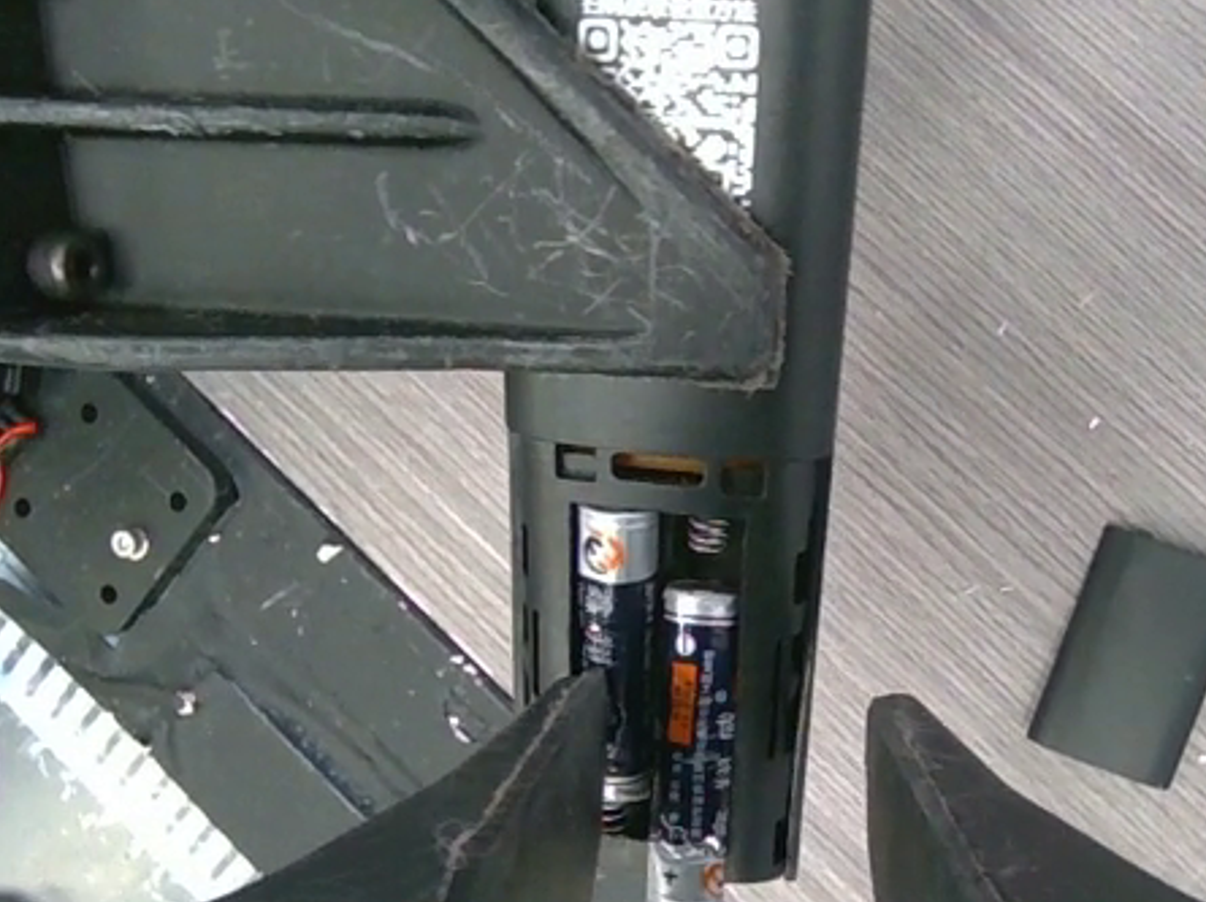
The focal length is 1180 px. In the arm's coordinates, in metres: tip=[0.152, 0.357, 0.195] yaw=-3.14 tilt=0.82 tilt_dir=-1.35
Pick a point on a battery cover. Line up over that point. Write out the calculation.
Battery cover: at (1158, 602)
Where the gripper would land: (730, 710)
Offset right in the picture ≈ 0.071 m
Offset up in the picture ≈ -0.003 m
Picture right, in the arm's axes = (cos(yaw), sin(yaw)) = (cos(-3.14), sin(-3.14)) = (-1.000, -0.002)
Picture up, in the arm's axes = (-sin(yaw), cos(yaw)) = (0.002, -1.000)
Move = offset right · picture right + offset up · picture up = 0.071 · (-1.000, -0.002) + (-0.003) · (0.002, -1.000) = (-0.071, 0.003) m
Target = tip + move = (0.152, 0.357) + (-0.071, 0.003) = (0.081, 0.360) m
Distance to move = √((-0.071)² + 0.003²) = 0.071 m
Lined up before moving (within 0.02 m)? 0.071 ≥ 0.02, so no
